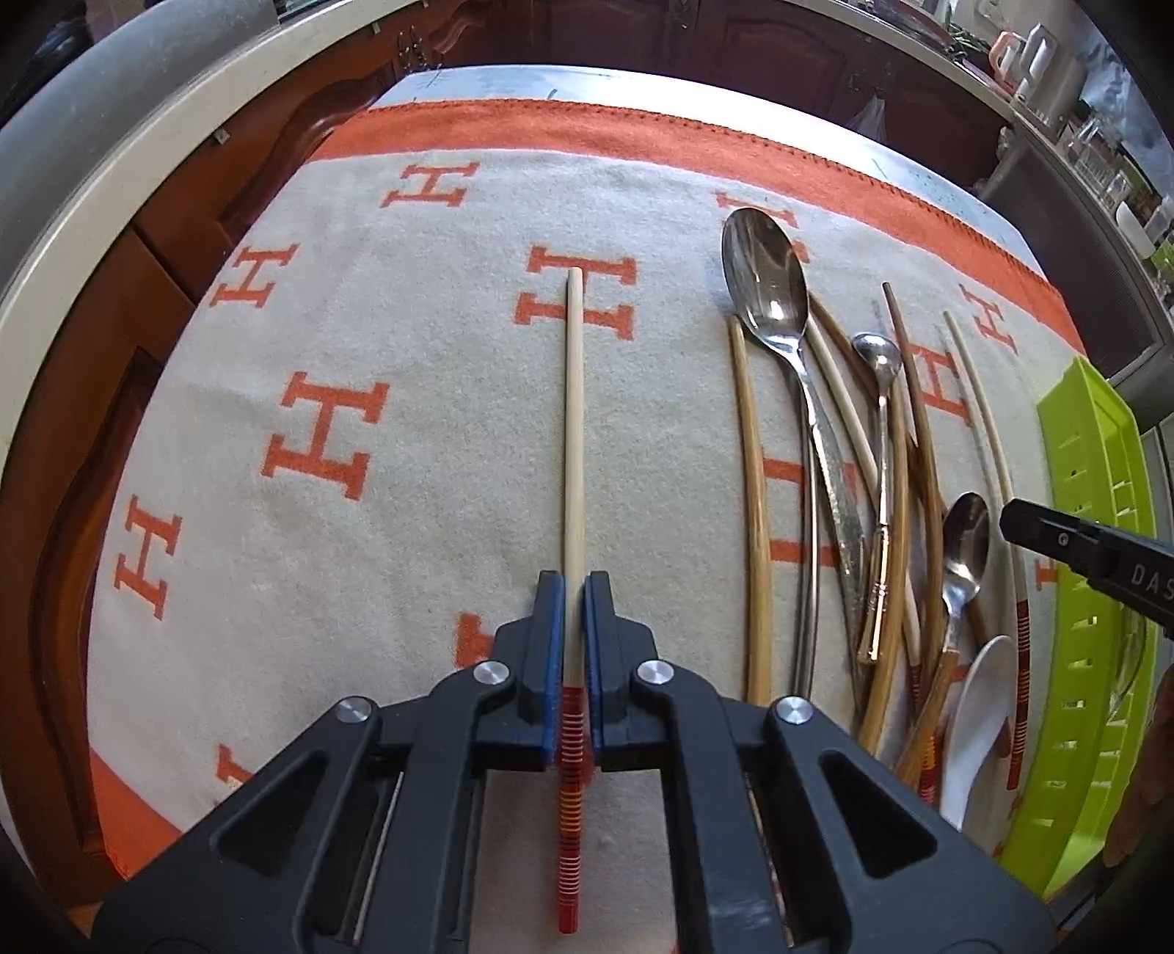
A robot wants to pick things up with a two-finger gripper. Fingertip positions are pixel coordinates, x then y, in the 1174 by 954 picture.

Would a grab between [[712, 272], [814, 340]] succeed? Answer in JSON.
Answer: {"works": false, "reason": "finger_hits_object"}

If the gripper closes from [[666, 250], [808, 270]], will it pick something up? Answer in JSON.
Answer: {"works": true}

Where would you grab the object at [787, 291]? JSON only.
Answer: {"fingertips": [[704, 308], [817, 318]]}

